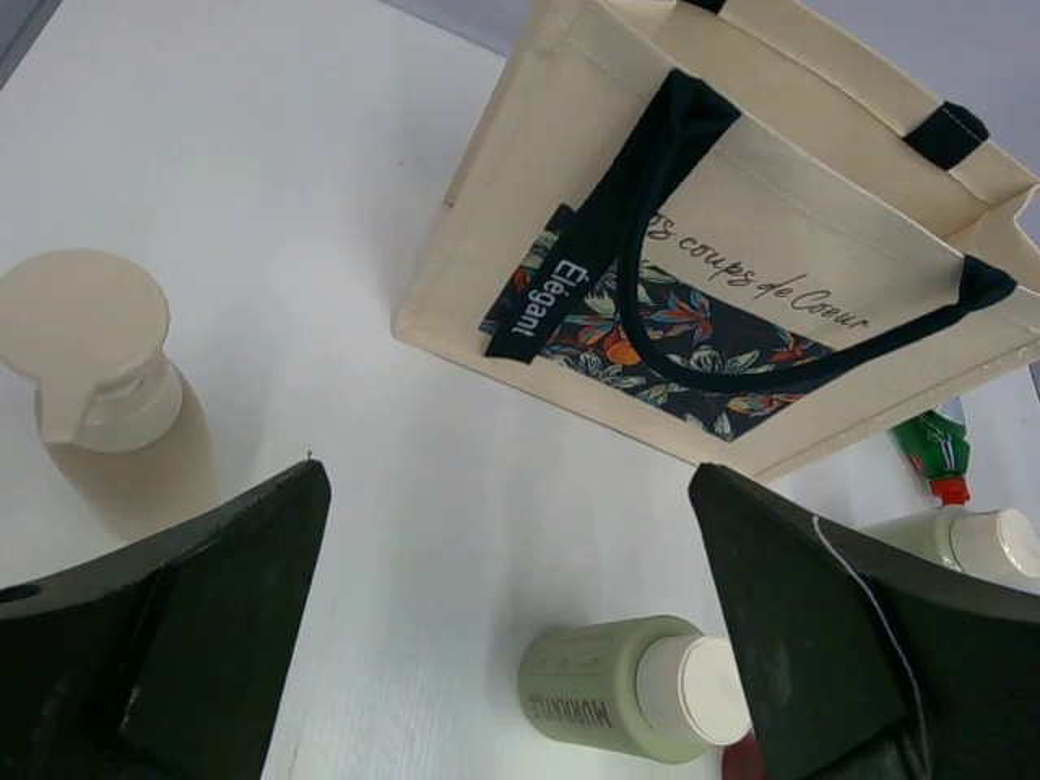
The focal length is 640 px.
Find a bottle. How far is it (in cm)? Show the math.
Position in the image: (85, 317)
Opposite edges: (36, 414), (174, 368)
Apparent span = sqrt((174 - 36)**2 + (414 - 368)**2) = 145 px
True span ~ 4.8 cm
Depth = focal length * true span / apparent span = 640 * 4.8 / 145 = 21.2 cm
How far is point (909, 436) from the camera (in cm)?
64.1
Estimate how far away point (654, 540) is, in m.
0.492
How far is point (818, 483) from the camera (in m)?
0.586
